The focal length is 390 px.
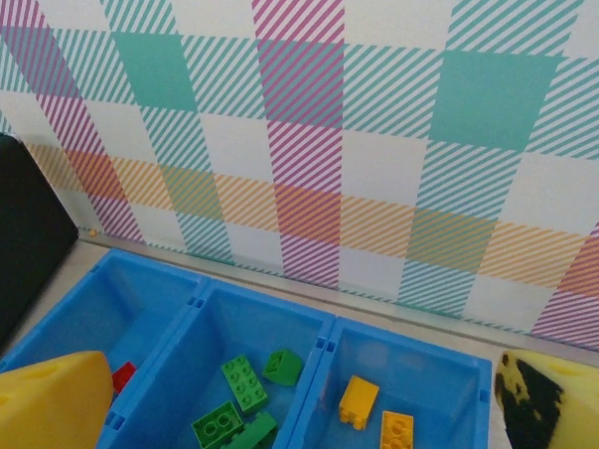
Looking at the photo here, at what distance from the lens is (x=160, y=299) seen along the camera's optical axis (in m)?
0.52

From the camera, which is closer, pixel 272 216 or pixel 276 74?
pixel 276 74

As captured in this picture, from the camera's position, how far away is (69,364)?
8.2cm

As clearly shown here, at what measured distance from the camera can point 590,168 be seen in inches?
14.01

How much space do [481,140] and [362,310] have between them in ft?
0.98

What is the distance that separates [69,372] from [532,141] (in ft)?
1.30

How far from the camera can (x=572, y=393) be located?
0.07m

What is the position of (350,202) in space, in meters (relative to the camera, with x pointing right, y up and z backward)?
(0.061, 0.027, -0.475)

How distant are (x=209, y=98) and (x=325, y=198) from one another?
17.9cm

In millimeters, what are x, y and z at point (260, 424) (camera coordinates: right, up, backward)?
(-41, -212, -411)

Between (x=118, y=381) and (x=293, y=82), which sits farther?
(x=118, y=381)

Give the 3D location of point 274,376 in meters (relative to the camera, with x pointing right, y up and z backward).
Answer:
(-0.030, -0.181, -0.462)

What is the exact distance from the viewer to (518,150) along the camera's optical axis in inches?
14.44

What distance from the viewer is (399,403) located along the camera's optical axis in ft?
1.45

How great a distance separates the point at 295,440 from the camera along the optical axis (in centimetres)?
32.7

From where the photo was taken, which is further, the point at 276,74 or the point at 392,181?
the point at 392,181

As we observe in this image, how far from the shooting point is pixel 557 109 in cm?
33.2

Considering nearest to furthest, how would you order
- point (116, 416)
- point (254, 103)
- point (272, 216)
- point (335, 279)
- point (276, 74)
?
point (116, 416), point (276, 74), point (254, 103), point (272, 216), point (335, 279)

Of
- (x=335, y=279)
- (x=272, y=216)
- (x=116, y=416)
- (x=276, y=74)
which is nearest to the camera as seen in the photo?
(x=116, y=416)

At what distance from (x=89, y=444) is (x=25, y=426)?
24 millimetres

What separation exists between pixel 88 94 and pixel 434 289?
0.52 meters

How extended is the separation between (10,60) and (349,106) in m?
0.45

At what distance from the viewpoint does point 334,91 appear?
15.27 inches
